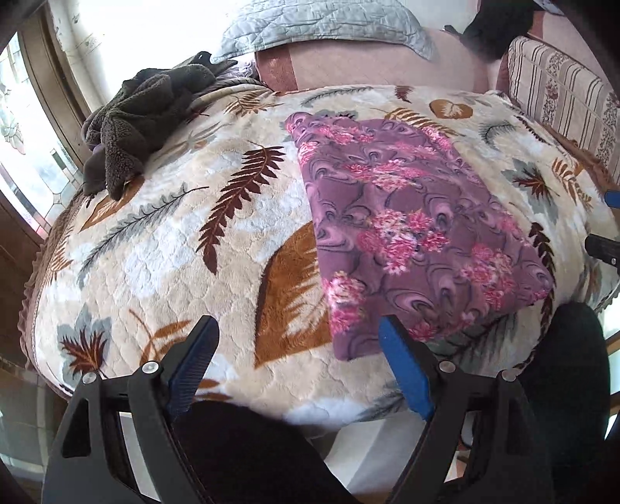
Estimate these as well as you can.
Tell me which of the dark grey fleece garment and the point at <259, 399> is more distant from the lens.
the dark grey fleece garment
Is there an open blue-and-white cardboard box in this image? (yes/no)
no
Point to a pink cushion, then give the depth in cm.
<383, 62>, 49.3 cm
